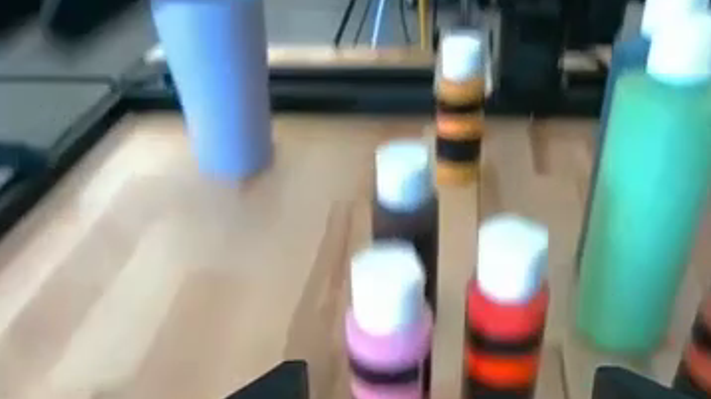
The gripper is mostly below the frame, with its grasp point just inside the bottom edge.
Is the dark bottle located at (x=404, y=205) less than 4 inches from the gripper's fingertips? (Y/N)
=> N.
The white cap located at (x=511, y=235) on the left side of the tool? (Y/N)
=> N.
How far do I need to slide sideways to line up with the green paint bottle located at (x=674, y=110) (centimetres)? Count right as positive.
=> 9.8
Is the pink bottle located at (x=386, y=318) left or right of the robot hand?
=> left
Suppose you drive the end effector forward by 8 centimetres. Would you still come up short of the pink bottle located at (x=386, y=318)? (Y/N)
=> Y.
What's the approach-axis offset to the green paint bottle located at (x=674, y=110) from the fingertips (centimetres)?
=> 16.1
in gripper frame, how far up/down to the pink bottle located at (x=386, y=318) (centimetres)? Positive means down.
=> 3.7
